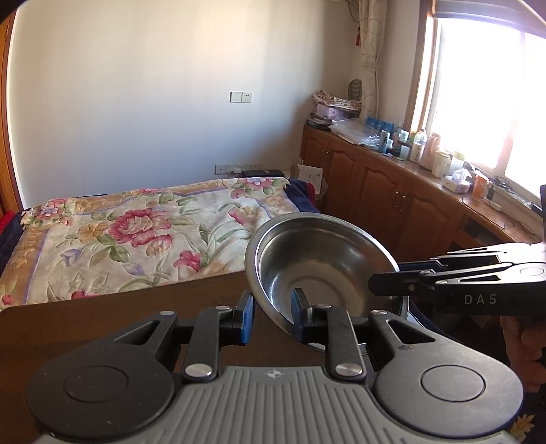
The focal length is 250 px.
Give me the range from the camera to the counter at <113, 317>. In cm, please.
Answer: I'd estimate 28.3 cm.
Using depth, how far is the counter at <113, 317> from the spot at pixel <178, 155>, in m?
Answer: 1.776 m or so.
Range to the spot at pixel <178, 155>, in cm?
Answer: Approximately 180.5 cm.
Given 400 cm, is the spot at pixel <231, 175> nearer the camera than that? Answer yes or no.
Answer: Yes.
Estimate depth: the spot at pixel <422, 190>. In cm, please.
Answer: It's 115.7 cm away.
